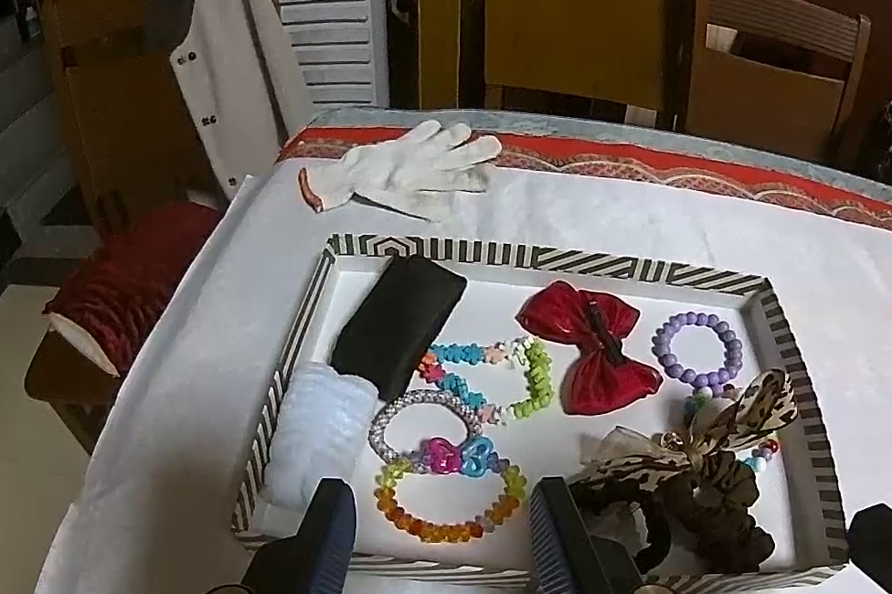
To be horizontally centred in the photo, the red bow would need to move left.
In image terms, the vertical direction the white pouch must move to reach the white glove is up.
Since the white pouch won't move, the red bow must go to the left in the image to meet it.
The red bow lies, in relation to the black case at x=401, y=326, on the right side of it in the image.
The horizontal direction the white glove must move in the image to reach the red bow is right.
Pushing the white pouch to the white glove moves it, in depth from the camera, farther
